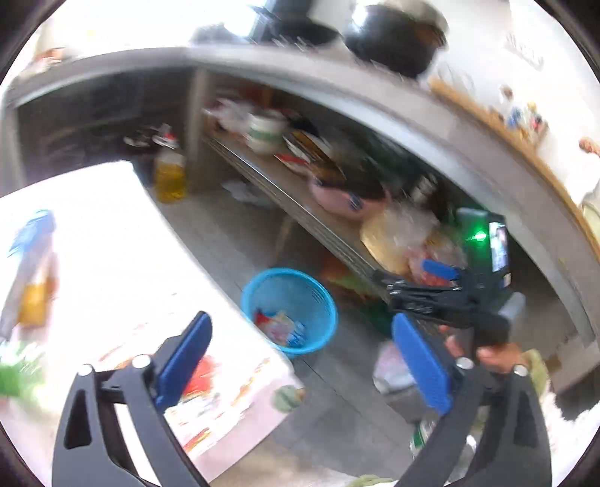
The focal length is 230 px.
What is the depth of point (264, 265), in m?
0.912
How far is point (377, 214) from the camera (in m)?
0.605
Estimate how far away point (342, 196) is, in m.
0.560
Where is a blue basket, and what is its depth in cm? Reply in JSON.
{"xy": [290, 291], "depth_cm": 69.0}
